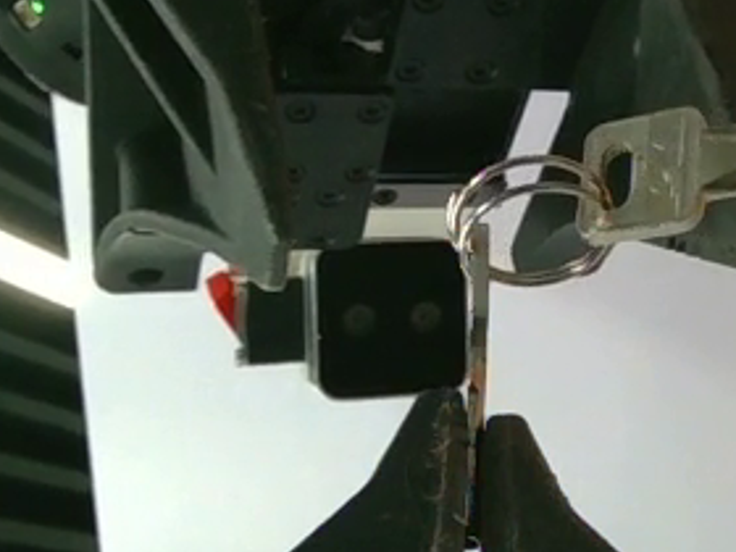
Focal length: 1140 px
Query: Camera distance of pixel column 366, row 22? No need to be exact.
Result: 0.23 m, roughly.
Query: Camera distance of pixel column 156, row 185? No need to be exact.
Result: 0.21 m, roughly.
Query: Camera distance of pixel column 148, row 187? No need to be exact.
Result: 0.21 m, roughly.
Query: Camera distance of pixel column 571, row 298? No need to be exact.
Result: 0.85 m, roughly.
Query: Camera distance of pixel column 600, row 46? No need to be exact.
Result: 0.22 m, roughly.
Query: Camera distance of pixel column 156, row 503? No need to be exact.
Result: 0.96 m, roughly.
Query: Distance of pixel column 587, row 435 from the lens? No need to be exact.
Result: The camera is 0.81 m from pixel column 587, row 435.
Query: what's the real distance pixel column 366, row 22 to pixel column 600, row 46
No need to be exact.
Result: Approximately 0.05 m.
